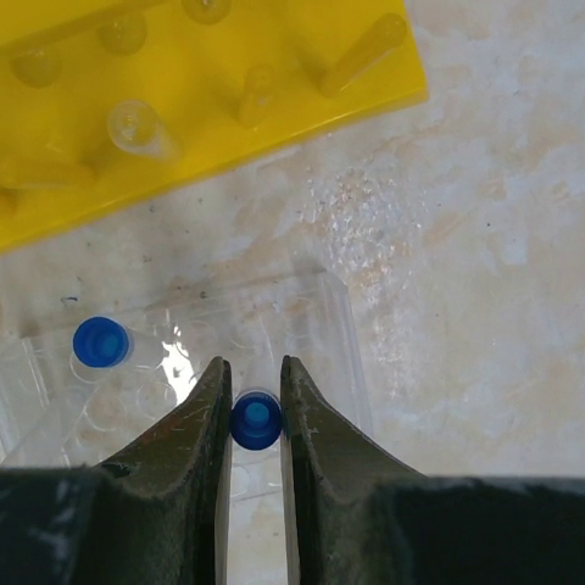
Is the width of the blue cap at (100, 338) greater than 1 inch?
No.
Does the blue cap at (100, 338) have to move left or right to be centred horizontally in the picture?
Right.
